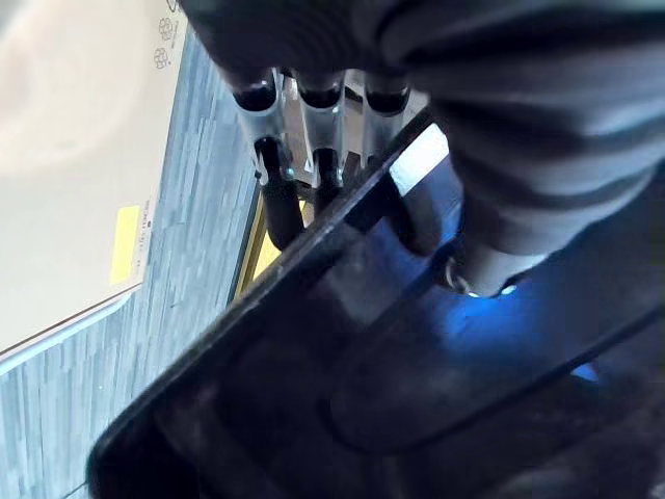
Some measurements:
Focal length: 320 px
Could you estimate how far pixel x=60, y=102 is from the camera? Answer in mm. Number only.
256
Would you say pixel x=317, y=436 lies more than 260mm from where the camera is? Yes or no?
no
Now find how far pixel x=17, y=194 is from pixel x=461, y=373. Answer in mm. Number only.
347
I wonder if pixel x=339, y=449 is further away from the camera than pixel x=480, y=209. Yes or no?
yes
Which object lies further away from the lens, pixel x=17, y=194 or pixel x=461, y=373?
pixel x=17, y=194
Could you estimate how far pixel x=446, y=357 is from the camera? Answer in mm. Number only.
161
